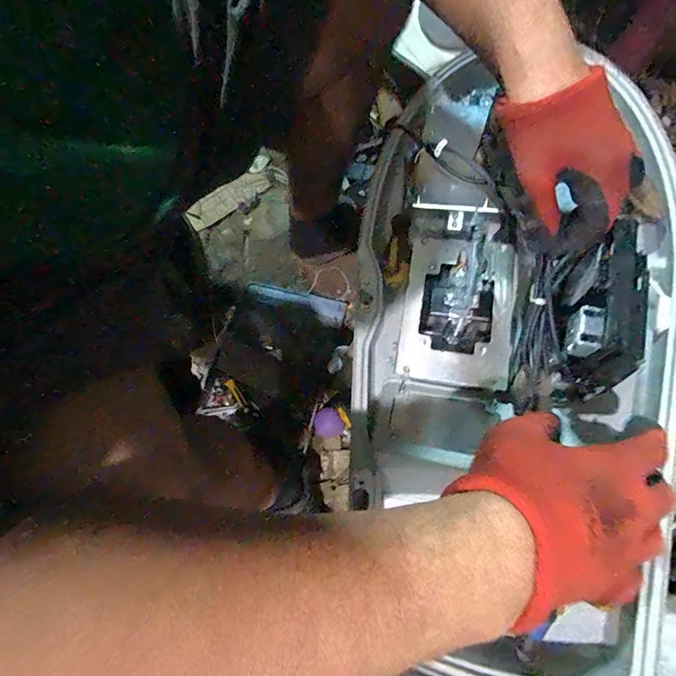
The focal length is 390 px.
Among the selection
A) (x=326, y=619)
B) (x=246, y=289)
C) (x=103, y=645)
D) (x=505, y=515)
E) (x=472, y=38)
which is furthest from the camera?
(x=246, y=289)

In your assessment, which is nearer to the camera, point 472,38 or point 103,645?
point 103,645

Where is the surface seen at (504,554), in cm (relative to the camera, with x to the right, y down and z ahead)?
(7.3, 9.5, 17.2)

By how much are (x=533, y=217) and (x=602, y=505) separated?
20.2cm

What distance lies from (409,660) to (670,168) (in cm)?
44.0

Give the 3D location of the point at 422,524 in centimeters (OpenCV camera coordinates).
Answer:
(3.8, 8.3, 17.4)

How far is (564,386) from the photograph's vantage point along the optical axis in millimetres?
336

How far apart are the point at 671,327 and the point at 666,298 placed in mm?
25

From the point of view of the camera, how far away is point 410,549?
6.50 inches

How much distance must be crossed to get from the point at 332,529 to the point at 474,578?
6.3cm

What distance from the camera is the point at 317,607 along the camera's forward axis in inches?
5.88

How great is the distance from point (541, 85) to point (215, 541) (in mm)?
318

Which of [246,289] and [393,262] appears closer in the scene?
[393,262]

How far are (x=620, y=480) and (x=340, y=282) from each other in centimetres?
65.4

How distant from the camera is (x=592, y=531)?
0.626 ft

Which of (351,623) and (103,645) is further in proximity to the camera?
(351,623)

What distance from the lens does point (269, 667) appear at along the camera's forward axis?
140 mm

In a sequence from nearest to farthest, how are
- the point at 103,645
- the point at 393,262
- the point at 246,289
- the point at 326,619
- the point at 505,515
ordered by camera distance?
the point at 103,645 → the point at 326,619 → the point at 505,515 → the point at 393,262 → the point at 246,289

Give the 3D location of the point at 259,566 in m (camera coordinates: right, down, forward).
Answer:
(-0.031, 0.091, 0.155)

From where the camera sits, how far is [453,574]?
162 millimetres

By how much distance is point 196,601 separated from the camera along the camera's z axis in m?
0.14

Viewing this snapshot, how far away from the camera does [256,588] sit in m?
0.15

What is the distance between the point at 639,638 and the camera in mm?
255
